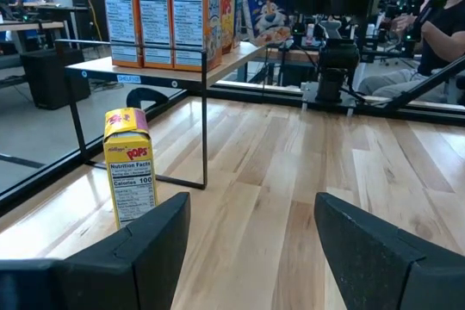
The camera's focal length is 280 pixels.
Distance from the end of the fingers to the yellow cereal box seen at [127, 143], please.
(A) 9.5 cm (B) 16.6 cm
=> (B) 16.6 cm
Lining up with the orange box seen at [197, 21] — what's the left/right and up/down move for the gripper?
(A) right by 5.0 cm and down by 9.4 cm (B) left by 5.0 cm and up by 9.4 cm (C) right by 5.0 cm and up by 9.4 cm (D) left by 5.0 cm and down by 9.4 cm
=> (B) left by 5.0 cm and up by 9.4 cm
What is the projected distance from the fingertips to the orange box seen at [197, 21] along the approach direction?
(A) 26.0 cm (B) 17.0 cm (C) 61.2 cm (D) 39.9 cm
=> (A) 26.0 cm
